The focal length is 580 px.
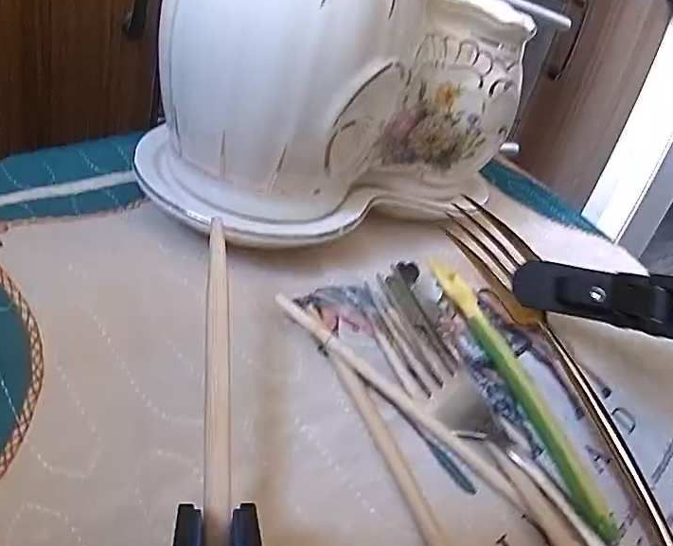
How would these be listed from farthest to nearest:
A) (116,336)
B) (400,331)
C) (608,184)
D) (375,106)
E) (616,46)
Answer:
1. (608,184)
2. (616,46)
3. (400,331)
4. (375,106)
5. (116,336)

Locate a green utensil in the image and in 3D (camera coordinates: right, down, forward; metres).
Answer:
(532, 396), at (0.074, 0.043, 0.206)

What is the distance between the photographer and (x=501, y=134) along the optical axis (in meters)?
0.256

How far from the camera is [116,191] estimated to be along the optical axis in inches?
9.35

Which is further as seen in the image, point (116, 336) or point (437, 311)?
point (437, 311)

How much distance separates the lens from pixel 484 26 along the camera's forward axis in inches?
8.60

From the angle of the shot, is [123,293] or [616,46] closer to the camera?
[123,293]

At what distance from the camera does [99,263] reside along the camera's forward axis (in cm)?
19.7

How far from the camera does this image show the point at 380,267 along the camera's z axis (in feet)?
0.820

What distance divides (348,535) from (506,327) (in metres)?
0.132

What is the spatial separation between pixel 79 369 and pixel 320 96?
0.372 ft

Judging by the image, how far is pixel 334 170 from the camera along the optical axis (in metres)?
0.212

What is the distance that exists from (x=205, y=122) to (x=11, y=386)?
10.8 cm

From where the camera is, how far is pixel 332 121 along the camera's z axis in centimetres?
18.8

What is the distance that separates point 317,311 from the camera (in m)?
0.215

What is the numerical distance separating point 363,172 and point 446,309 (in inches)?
2.63

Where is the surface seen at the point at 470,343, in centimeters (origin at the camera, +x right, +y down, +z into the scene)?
(5.5, 2.7, 23.0)

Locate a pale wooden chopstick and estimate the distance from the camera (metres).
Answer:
(217, 368), 0.147 metres

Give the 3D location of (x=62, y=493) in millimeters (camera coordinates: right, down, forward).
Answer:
(-68, 55, 127)

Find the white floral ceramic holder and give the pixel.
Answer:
(295, 56)
